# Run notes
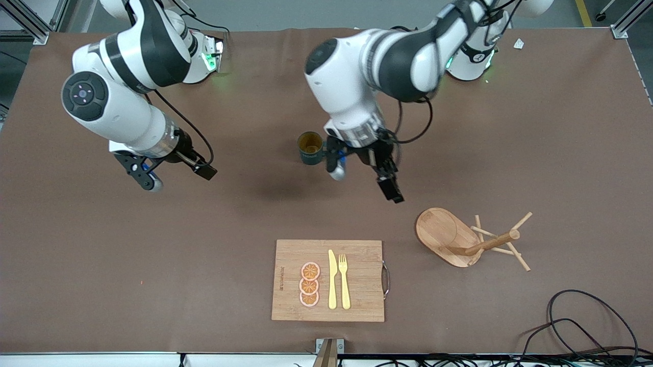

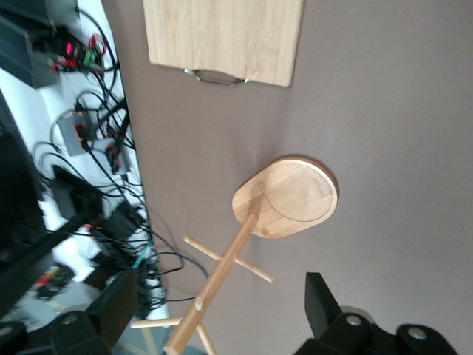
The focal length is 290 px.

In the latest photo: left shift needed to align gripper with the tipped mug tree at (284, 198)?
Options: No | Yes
No
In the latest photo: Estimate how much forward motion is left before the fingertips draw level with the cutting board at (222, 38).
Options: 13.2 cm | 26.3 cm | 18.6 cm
26.3 cm
